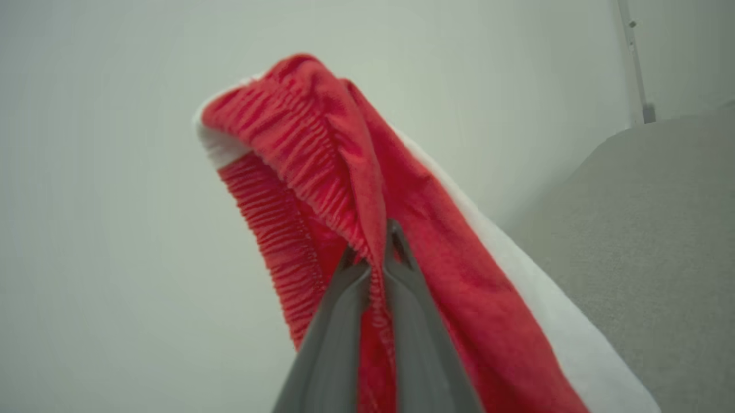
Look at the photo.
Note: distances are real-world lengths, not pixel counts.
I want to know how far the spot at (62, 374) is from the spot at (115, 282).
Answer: ~12.6 cm.
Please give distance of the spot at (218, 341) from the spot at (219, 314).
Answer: ~4.1 cm.
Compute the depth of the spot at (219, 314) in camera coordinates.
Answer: ~37.5 cm.
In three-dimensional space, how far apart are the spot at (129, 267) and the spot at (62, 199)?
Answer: ~10.4 cm.
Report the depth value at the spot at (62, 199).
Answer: ~30.2 cm.
